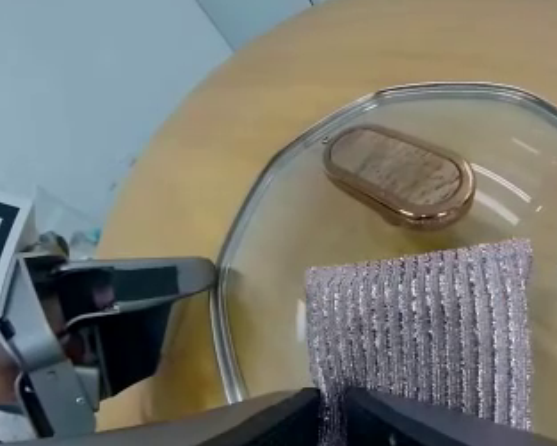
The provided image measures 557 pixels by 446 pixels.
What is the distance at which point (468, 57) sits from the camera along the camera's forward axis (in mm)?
217

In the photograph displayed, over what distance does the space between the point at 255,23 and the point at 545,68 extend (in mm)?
1483

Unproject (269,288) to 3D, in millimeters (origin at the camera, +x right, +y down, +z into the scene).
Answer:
(-7, 47, 192)

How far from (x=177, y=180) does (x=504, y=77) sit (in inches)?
15.94

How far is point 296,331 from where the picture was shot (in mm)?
163

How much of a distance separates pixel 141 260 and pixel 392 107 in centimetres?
23.6

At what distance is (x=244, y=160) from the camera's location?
30.7 centimetres

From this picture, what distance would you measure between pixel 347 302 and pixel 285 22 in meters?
0.726

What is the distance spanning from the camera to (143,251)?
1.106 feet

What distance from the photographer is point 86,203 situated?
6.807 ft

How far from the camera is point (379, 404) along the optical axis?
0.077m

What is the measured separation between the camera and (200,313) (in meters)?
0.220

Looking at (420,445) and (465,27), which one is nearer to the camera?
(420,445)

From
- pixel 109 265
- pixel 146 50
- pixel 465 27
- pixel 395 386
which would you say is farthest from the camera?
pixel 146 50

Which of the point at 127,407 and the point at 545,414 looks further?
the point at 127,407

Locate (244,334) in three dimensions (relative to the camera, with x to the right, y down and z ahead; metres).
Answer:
(-0.026, 0.079, 0.183)

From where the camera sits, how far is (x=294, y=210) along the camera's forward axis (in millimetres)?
219

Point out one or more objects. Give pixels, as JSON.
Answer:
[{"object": "silvery mesh scrubbing cloth", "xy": [424, 333]}]
